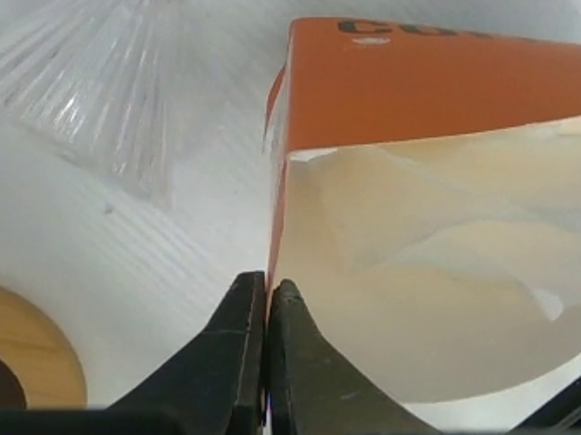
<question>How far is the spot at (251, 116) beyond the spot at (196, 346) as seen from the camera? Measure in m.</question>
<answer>0.180m</answer>
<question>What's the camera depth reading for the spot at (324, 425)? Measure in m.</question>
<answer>0.073m</answer>
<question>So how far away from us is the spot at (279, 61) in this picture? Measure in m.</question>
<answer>0.274m</answer>
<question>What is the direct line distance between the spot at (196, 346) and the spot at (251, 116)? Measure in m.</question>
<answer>0.190m</answer>
